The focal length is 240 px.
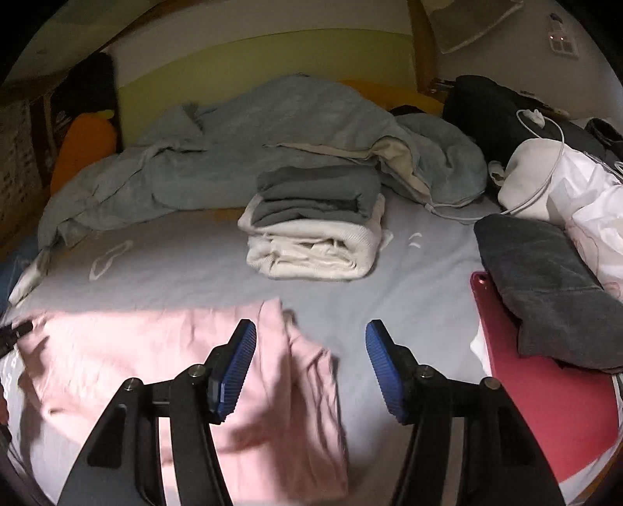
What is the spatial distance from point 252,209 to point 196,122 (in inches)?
28.18

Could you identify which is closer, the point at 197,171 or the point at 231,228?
the point at 231,228

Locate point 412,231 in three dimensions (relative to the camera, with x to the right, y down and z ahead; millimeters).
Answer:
(133, -42, 297)

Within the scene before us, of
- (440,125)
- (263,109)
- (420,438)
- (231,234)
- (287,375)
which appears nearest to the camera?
(420,438)

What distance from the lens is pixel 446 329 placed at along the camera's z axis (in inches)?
7.00

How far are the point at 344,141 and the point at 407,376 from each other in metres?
0.484

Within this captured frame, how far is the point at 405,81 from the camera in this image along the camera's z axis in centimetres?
81.3

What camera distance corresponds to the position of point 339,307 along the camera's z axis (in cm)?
22.6

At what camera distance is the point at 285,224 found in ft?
0.883

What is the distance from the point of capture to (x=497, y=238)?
0.219m

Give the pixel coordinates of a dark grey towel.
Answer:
(553, 288)

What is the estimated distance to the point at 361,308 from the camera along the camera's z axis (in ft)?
0.720

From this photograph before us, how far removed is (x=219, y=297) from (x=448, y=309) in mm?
242

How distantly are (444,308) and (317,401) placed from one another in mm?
141

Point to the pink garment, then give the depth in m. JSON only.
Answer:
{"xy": [164, 350], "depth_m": 0.195}

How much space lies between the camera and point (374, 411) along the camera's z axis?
0.140m

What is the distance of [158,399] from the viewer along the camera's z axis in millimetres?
61

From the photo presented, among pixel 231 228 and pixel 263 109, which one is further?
pixel 263 109

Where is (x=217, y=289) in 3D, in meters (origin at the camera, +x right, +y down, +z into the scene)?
(-0.113, 0.032, 0.274)
